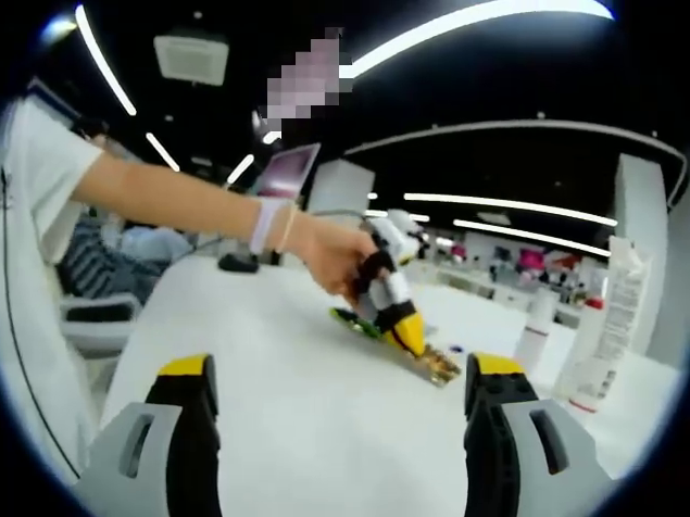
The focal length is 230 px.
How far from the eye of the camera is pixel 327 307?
15.21 inches

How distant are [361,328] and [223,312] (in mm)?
188

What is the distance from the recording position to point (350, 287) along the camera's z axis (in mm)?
292

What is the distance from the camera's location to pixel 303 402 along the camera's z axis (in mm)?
150

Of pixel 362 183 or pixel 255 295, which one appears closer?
pixel 255 295

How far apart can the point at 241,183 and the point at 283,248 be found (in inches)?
174.07

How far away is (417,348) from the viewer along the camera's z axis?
235 millimetres

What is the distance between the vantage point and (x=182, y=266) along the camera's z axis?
0.381m

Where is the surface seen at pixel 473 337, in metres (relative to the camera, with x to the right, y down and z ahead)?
(0.241, 0.148, 0.369)

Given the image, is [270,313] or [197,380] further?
[270,313]

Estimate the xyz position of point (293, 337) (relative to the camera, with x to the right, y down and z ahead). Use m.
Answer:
(-0.060, 0.092, 0.255)

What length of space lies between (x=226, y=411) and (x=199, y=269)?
0.364m

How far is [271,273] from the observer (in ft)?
1.738

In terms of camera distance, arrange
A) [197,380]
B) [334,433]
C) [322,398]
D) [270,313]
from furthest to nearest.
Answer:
[270,313] → [322,398] → [334,433] → [197,380]

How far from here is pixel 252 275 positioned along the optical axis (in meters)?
0.468

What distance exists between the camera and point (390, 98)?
8.164 ft

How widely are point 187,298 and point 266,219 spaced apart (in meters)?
0.158

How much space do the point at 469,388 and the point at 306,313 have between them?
28.2cm

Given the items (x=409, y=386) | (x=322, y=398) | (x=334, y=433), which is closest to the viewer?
(x=334, y=433)

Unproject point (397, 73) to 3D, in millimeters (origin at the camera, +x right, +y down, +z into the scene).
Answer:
(611, -2143, 1988)

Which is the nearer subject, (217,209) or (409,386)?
(409,386)

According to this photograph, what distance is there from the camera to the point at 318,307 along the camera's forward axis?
376 millimetres

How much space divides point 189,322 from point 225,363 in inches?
3.28
